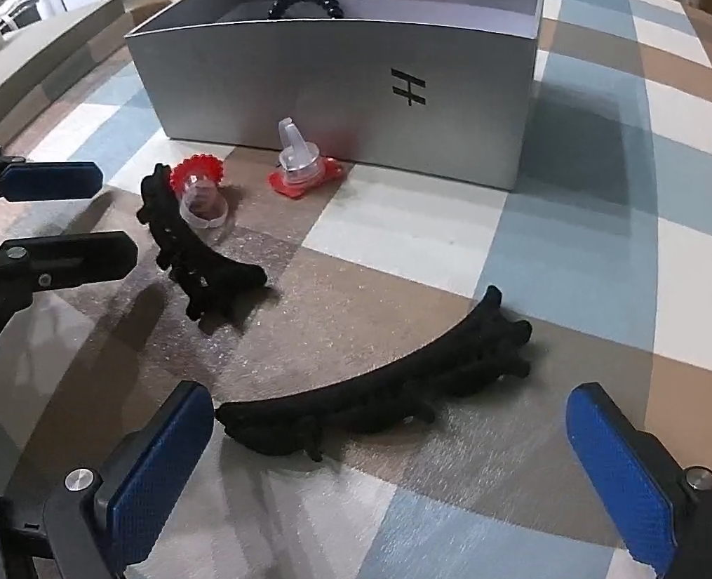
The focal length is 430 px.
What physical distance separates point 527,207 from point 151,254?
15.1 centimetres

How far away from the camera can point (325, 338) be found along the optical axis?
13.5 cm

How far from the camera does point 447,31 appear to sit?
0.112m

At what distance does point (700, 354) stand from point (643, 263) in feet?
0.131

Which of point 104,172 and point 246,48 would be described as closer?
point 246,48

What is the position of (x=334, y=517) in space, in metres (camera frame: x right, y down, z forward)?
(-0.007, 0.061, 0.105)

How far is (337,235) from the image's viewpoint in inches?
6.17

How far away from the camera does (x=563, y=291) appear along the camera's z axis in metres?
0.131

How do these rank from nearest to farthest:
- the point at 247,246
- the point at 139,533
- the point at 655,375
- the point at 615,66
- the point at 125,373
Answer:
the point at 139,533
the point at 655,375
the point at 125,373
the point at 247,246
the point at 615,66

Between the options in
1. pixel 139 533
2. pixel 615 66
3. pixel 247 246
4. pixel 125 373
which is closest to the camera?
pixel 139 533

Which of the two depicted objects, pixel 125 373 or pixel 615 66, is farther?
pixel 615 66

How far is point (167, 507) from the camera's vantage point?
0.266 feet

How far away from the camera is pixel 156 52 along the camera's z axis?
0.159 meters

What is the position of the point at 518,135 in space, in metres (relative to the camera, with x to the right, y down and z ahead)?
(0.055, -0.053, 0.134)

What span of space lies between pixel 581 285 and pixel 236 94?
0.156 m

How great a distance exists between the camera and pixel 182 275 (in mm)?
144

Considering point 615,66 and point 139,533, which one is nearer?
point 139,533

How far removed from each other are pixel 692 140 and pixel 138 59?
0.923 feet

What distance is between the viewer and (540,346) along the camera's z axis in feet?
0.402

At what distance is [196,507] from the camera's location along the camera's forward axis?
0.109 metres

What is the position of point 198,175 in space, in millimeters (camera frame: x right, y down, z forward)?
(-66, -46, 165)

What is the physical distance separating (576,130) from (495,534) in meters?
0.173

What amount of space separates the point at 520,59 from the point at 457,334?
0.085 metres
